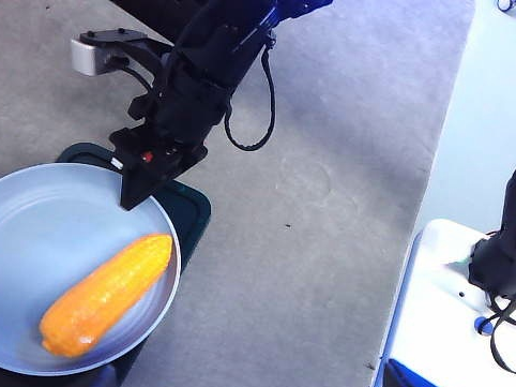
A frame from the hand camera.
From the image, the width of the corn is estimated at 4.6 cm.
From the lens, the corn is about 40.2 cm away.
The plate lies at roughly 45.1 cm from the camera.
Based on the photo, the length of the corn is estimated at 13.9 cm.
